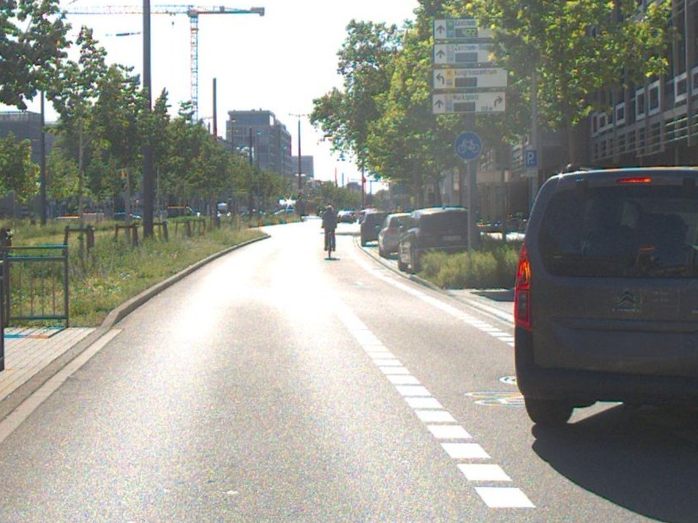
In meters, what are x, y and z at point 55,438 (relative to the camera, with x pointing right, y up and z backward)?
(-1.91, -1.10, -8.79)

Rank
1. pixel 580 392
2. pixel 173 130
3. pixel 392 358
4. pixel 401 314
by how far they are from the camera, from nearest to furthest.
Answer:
1. pixel 580 392
2. pixel 392 358
3. pixel 401 314
4. pixel 173 130

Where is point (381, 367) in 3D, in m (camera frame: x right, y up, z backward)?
(0.31, -0.97, -13.09)

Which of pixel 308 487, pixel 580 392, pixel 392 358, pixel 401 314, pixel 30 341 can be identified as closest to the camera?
pixel 308 487

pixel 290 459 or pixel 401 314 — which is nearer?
pixel 290 459

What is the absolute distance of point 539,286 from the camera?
30.5 feet

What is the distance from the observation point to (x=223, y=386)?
11296 mm

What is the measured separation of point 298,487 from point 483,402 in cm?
361

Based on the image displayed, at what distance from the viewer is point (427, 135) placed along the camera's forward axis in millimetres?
51347

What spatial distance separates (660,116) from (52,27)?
111 ft

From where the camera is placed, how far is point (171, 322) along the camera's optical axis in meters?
17.6

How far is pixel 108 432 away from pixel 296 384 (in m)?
2.85

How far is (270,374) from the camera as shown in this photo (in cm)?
1221

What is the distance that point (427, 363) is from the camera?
1347 cm

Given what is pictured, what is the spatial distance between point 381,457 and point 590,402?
1809 millimetres

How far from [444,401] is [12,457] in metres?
3.91

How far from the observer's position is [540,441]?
357 inches

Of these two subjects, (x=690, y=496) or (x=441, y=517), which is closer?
(x=441, y=517)

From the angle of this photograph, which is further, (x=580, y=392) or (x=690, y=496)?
(x=580, y=392)

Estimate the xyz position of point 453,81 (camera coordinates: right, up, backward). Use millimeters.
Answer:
(2491, 4135, -32676)

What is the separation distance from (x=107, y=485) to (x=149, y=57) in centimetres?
3869

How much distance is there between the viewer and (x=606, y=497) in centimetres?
744

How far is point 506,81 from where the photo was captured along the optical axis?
107 feet
